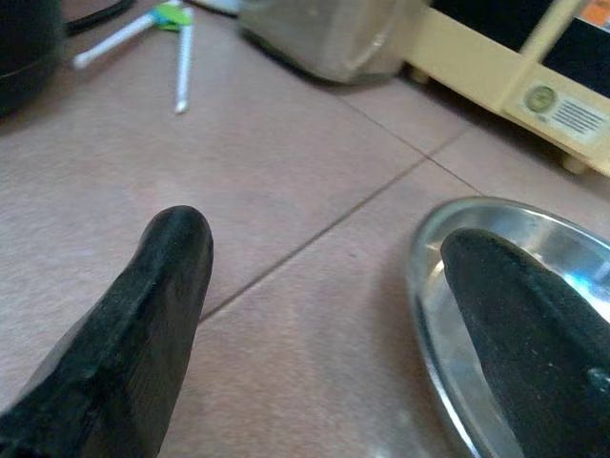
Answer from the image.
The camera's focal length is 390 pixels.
From where this photo was taken, how far away is the spot at (17, 44) in cm? Number only.
=> 14.0
From where this photo was taken, how far away is the spot at (433, 237) in cm? Number only.
=> 15.9
From where this photo was taken, how far away is the spot at (271, 435) in cm? Number only.
=> 11.4
From where this photo was taken, how far away is the spot at (46, 189) in cm? Number only.
=> 14.9
